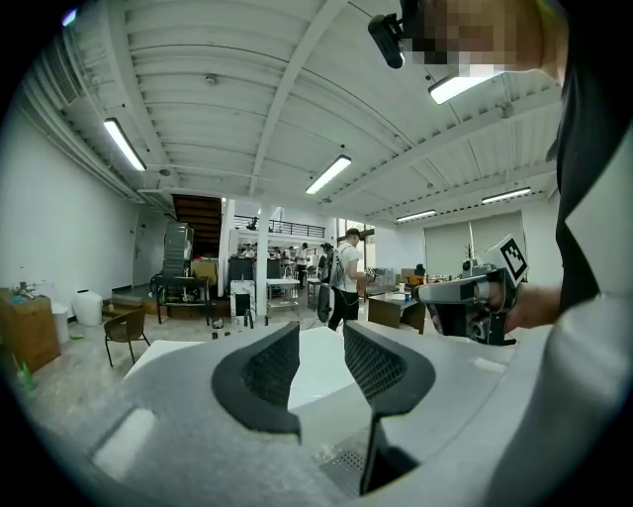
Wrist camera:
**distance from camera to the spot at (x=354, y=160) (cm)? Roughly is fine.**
227 centimeters.

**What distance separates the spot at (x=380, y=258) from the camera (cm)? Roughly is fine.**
679 centimeters.

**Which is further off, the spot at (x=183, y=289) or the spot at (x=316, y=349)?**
The spot at (x=183, y=289).

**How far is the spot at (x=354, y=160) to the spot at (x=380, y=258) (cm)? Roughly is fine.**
542 centimeters.

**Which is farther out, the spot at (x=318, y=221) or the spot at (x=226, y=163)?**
The spot at (x=318, y=221).

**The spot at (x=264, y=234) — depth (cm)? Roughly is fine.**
335 centimeters.

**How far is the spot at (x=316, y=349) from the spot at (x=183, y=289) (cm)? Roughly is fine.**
296 centimeters.

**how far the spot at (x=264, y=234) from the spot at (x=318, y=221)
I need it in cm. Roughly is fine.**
323 centimeters.

